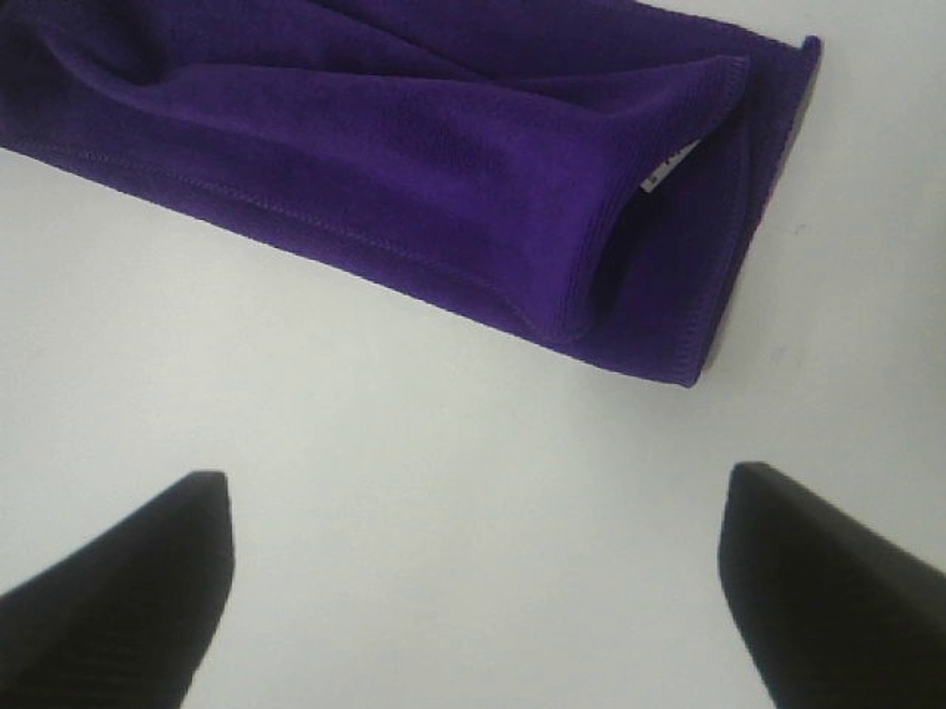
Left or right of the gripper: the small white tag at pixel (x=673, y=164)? Right.
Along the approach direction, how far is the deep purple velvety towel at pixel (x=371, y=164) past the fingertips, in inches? Around 5.3in.
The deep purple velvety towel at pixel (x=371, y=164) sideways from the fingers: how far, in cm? 2.9cm to the left.
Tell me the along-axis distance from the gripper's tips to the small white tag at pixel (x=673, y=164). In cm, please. Around 11.0cm.
